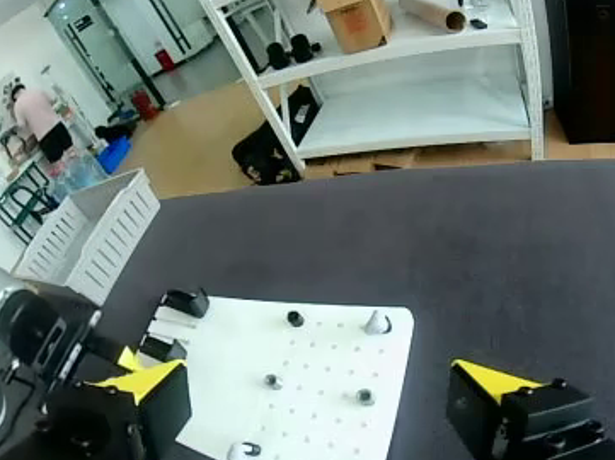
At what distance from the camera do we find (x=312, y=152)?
171.1 cm

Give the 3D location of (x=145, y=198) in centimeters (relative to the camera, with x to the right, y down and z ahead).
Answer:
(-27.8, -5.6, 57.5)

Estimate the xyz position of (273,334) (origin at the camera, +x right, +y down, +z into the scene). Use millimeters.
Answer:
(-32, 95, 318)

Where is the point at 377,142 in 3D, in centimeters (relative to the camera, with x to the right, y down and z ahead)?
(30.4, -38.9, 154.1)

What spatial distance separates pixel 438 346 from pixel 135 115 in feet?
15.430

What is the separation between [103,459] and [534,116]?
1.486 m

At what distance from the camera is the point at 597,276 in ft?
0.725

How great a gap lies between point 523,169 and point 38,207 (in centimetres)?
333.8

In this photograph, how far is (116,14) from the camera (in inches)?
128.57

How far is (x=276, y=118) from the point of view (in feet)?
5.280

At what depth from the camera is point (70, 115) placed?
3246 mm

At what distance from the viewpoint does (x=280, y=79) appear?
140.8 centimetres

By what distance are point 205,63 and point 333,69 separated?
2.971m

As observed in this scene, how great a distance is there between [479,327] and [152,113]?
4.554 metres

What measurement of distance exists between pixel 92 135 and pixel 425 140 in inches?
145.84

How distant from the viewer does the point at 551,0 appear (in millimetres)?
985

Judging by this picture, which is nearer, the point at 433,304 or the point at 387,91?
the point at 433,304

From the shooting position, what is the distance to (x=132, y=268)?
51.5cm

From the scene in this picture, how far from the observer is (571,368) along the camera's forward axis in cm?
19.0

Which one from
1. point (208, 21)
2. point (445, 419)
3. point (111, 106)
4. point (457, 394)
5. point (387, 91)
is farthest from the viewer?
point (111, 106)

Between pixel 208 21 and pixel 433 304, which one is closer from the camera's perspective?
pixel 433 304

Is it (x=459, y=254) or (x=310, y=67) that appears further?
(x=310, y=67)

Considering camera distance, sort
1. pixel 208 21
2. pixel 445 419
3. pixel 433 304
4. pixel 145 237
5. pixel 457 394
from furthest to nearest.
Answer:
pixel 208 21, pixel 145 237, pixel 433 304, pixel 445 419, pixel 457 394
